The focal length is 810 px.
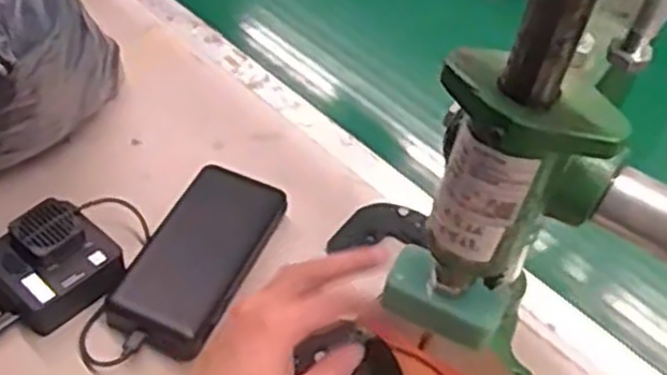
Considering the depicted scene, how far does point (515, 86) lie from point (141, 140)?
42.4 cm

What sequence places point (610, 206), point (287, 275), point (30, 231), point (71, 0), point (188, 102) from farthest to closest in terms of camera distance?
1. point (188, 102)
2. point (71, 0)
3. point (30, 231)
4. point (287, 275)
5. point (610, 206)

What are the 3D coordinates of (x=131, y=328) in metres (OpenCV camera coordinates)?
(-0.137, 0.095, 0.535)

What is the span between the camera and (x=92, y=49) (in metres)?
0.648

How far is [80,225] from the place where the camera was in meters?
0.560

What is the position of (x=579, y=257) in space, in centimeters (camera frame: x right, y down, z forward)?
(19.6, 5.7, 67.0)

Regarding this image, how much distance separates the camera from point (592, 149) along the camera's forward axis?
12.66 inches

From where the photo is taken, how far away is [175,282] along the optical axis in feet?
1.827

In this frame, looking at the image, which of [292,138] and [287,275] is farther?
[292,138]

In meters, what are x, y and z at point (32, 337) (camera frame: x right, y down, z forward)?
(-0.208, 0.104, 0.538)

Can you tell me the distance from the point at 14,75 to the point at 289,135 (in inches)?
9.30

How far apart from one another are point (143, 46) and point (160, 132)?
124 millimetres

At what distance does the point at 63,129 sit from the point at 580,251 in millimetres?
423

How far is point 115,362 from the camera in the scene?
1.713 ft

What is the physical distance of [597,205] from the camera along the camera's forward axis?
0.354 metres

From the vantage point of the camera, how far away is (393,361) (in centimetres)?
50.3

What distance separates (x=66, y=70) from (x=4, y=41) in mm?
60

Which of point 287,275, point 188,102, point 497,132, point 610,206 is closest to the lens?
point 497,132

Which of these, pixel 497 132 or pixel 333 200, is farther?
pixel 333 200

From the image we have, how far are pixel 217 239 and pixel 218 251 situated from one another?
11 millimetres

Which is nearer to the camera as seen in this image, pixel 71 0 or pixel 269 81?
pixel 71 0

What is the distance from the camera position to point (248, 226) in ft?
1.964

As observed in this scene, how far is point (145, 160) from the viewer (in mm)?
668
